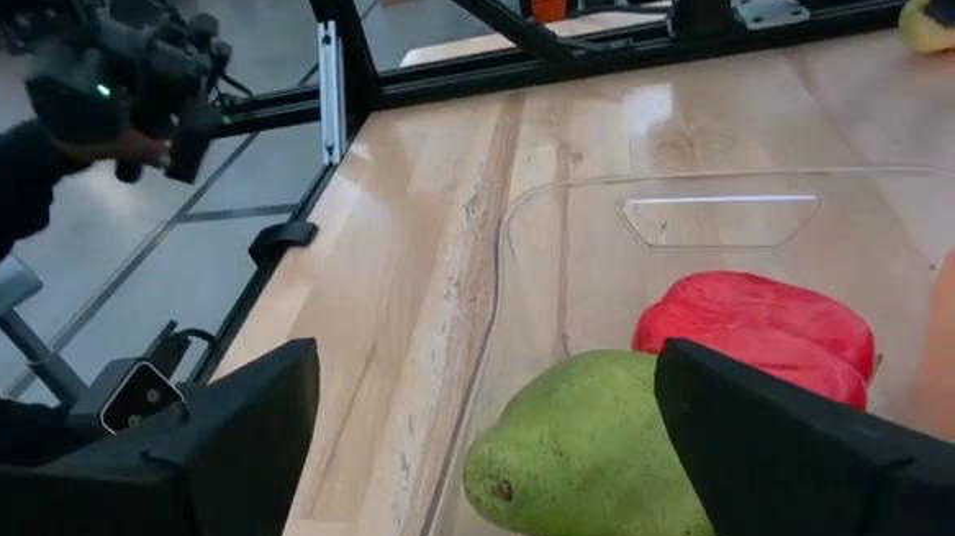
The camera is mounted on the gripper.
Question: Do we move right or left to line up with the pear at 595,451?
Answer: right

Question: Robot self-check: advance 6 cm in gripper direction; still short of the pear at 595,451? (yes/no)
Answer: No

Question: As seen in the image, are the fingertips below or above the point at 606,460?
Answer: Above

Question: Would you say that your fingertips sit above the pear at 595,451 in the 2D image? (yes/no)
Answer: Yes

